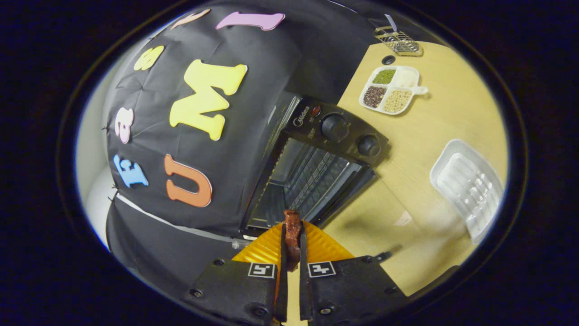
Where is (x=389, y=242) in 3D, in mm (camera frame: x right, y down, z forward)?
(156, 145, 161)

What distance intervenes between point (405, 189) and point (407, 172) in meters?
0.034

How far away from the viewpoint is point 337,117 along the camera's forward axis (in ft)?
0.560

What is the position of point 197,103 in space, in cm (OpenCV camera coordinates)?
(-39.6, -29.1, 45.1)

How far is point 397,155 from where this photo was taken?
0.218m

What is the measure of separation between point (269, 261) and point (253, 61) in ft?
2.064

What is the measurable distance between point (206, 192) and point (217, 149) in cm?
27.5

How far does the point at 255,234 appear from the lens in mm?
304

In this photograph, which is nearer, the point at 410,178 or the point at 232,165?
the point at 410,178

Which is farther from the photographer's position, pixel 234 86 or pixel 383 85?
pixel 234 86

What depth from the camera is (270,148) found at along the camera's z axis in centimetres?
19.9

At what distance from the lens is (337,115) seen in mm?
172

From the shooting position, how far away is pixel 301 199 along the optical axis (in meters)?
0.381

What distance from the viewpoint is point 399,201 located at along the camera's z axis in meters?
0.184

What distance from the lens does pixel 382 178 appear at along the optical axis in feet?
0.777

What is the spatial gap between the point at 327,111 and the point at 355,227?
9.71 inches

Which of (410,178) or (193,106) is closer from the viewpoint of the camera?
(410,178)
